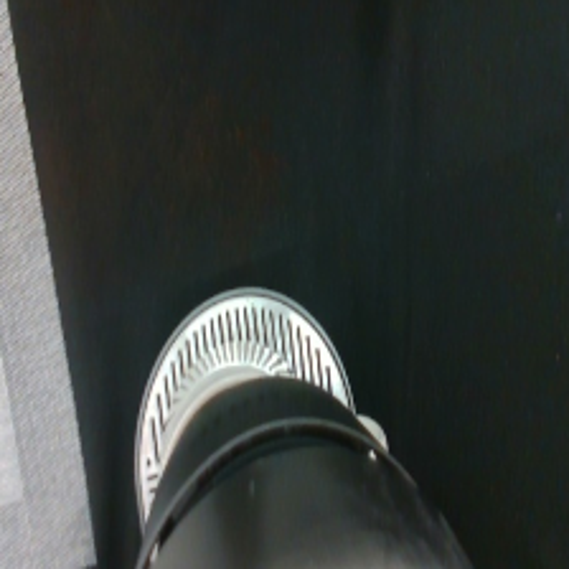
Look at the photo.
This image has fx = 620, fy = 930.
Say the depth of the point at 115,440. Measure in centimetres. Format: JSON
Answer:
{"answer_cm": 43}
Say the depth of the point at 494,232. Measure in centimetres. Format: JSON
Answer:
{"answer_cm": 47}
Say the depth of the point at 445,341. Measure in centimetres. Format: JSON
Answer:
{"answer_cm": 46}
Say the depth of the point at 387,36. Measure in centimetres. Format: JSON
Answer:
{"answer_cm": 45}
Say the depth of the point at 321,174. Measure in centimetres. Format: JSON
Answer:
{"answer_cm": 45}
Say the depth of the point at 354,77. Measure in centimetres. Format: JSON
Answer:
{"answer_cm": 45}
